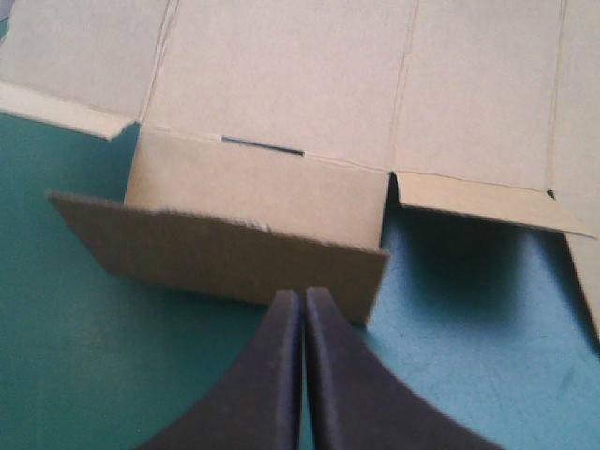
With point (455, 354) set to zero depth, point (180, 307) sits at 5.2 centimeters.
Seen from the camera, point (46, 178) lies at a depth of 42.4 centimeters.
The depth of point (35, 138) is 45.4 centimeters.
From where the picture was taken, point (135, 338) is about 33.1 centimeters away.
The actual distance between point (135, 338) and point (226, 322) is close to 6.7 centimeters.
